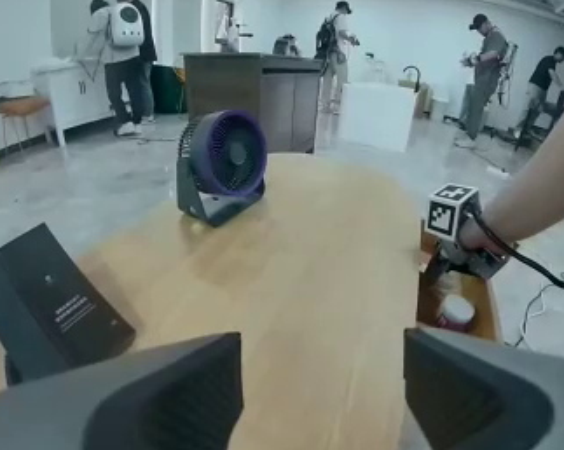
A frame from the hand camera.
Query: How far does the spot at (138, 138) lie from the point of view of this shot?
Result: 93.8 inches from the camera.
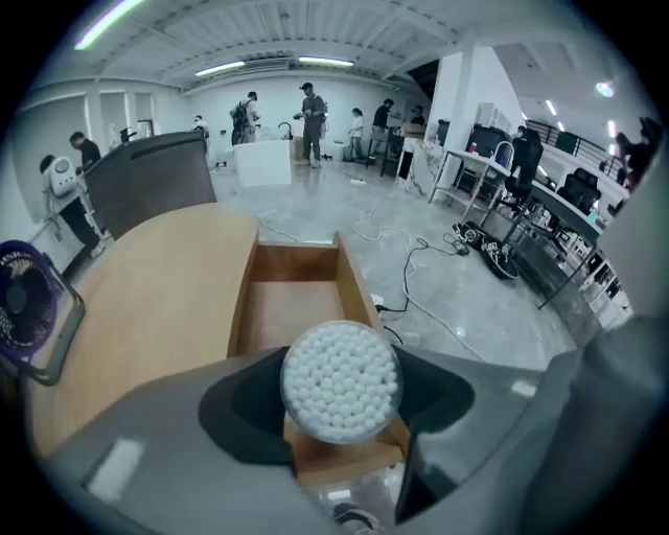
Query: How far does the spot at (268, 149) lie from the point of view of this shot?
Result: 62.9 inches from the camera.
